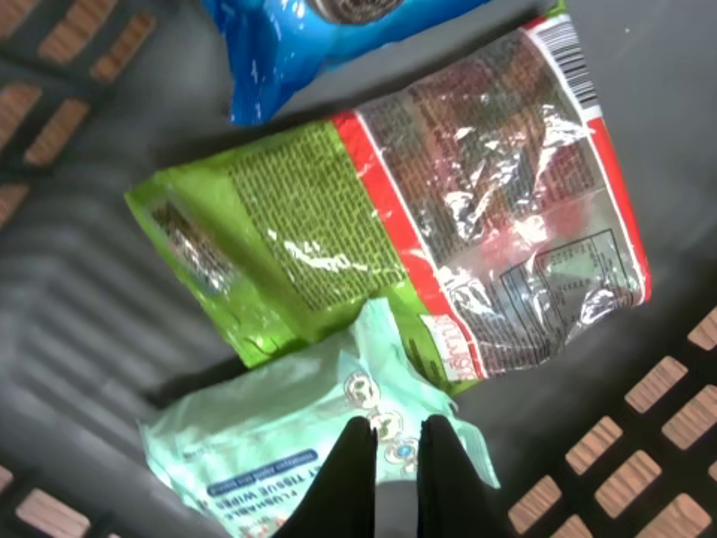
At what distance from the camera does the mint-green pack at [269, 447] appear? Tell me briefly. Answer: About 183 millimetres from the camera.
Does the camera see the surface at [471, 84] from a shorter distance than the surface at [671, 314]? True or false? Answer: True.
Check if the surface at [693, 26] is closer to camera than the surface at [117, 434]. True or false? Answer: True.
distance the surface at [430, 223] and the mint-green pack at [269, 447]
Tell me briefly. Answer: Just about 102 millimetres.
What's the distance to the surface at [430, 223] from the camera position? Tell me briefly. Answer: Close to 167 millimetres.
